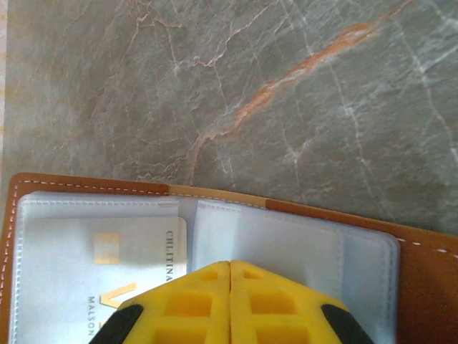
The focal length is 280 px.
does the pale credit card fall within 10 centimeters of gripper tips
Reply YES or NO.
YES
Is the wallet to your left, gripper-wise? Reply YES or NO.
YES
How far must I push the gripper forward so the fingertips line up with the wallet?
0.6 centimeters
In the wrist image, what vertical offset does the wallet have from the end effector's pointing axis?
0.8 centimeters up
